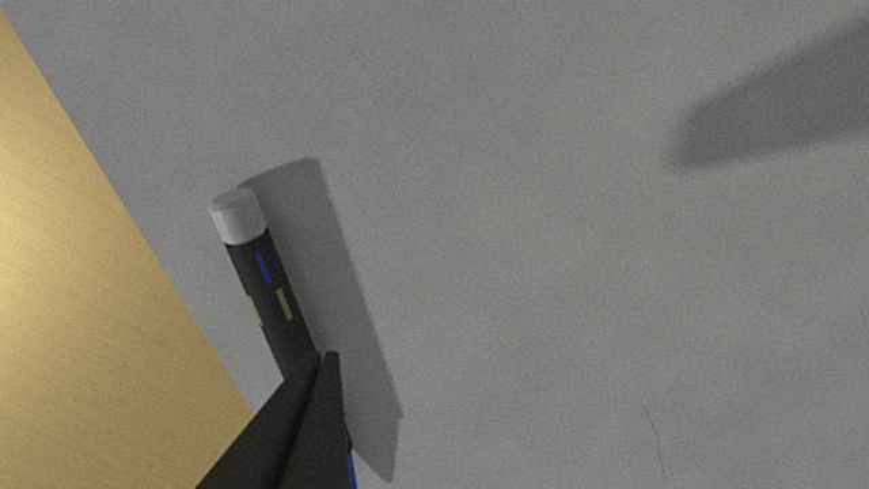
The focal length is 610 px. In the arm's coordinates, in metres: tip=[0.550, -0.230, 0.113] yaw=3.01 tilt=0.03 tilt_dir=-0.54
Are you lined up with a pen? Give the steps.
Pen: pixel (265, 281)
Spot straight below the gripper: (355, 265)
Gap right in the picture ≈ -0.018 m
Gap up in the picture ≈ 0.001 m
Picture right, in the arm's axes = (cos(yaw), sin(yaw)) = (cos(3.01), sin(3.01)) = (-0.991, 0.131)
Picture up, in the arm's axes = (-sin(yaw), cos(yaw)) = (-0.131, -0.991)
Move = gap right · picture right + gap up · picture up = -0.018 · (-0.991, 0.131) + 0.001 · (-0.131, -0.991) = (0.018, -0.003) m
Goal = tip + move = (0.550, -0.230) + (0.018, -0.003) = (0.568, -0.233) m
Length of the move = √(0.018² + (-0.003)²) = 0.018 m
Lined up (within 0.02 m)? 0.018 < 0.02, so yes
